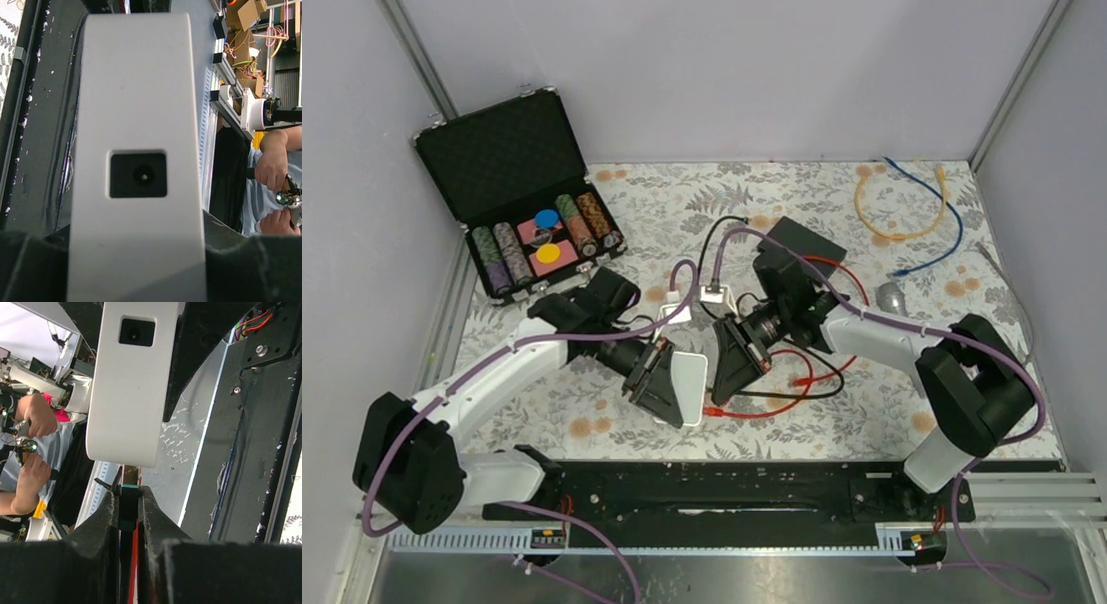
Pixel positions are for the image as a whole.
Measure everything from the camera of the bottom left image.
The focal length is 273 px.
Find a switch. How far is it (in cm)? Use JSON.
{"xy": [130, 384], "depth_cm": 8.5}
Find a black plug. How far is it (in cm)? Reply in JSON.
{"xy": [128, 498], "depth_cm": 11.7}
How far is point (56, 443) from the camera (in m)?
1.111
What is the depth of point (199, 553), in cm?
3.3
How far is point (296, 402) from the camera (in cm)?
28.4
